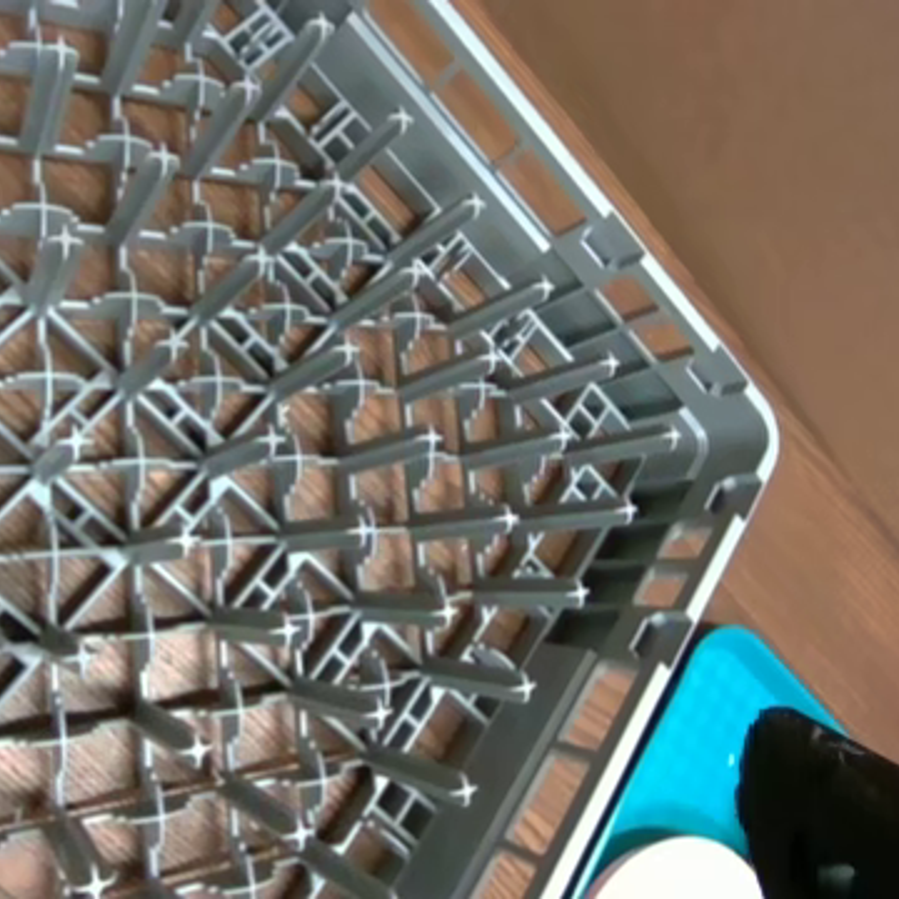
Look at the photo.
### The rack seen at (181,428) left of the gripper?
yes

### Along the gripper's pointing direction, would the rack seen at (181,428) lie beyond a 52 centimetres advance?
no

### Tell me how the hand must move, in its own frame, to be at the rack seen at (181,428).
left by 8.2 centimetres / down by 8.6 centimetres / forward by 27.8 centimetres

